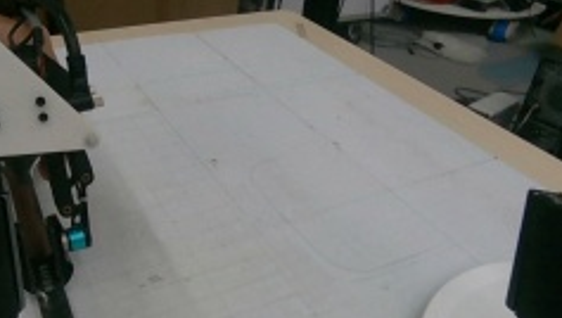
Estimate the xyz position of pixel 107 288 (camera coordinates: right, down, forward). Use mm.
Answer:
(-108, 81, 308)

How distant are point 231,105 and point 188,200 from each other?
169 millimetres

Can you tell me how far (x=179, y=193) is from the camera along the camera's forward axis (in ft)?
1.31

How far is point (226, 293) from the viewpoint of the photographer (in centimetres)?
31.9

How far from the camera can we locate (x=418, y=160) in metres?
0.48

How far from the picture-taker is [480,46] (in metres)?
2.85

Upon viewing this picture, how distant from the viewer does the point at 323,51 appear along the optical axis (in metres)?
0.74

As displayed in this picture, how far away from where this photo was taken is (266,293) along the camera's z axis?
324 mm

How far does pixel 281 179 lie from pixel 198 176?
6.9 cm

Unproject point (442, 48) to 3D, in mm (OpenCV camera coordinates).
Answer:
(800, -553, 2779)

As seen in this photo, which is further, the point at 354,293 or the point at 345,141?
the point at 345,141

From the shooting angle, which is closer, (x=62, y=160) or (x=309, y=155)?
(x=62, y=160)

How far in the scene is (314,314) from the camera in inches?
12.39

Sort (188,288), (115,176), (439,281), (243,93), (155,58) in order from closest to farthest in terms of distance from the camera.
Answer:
(188,288), (439,281), (115,176), (243,93), (155,58)

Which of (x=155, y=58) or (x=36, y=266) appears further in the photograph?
(x=155, y=58)

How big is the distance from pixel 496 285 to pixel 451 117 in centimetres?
27.0

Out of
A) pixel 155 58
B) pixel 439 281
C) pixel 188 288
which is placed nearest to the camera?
pixel 188 288

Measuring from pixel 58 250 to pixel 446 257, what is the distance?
0.858ft

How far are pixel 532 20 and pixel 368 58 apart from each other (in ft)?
9.17

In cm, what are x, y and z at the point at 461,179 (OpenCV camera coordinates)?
(15.2, 1.8, 46.7)

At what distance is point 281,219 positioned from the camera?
0.39 meters

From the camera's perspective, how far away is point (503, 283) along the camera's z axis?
343mm

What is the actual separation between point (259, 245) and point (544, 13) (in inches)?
129.88
